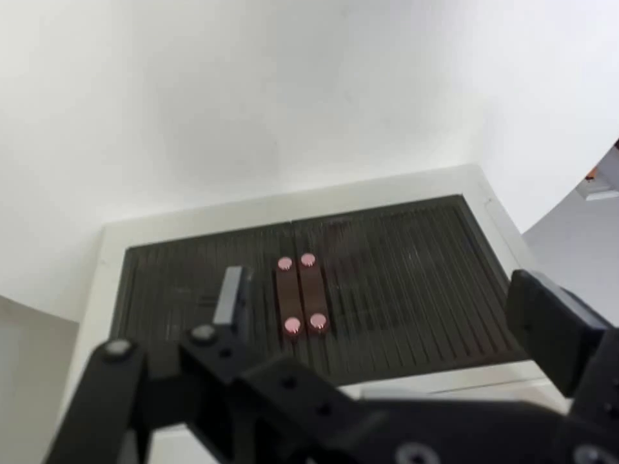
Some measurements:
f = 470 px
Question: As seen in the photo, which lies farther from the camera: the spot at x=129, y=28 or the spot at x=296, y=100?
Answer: The spot at x=296, y=100

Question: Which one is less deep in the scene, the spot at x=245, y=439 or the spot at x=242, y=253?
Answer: The spot at x=245, y=439

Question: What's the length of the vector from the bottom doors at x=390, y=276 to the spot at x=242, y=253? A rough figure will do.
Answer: 16 cm

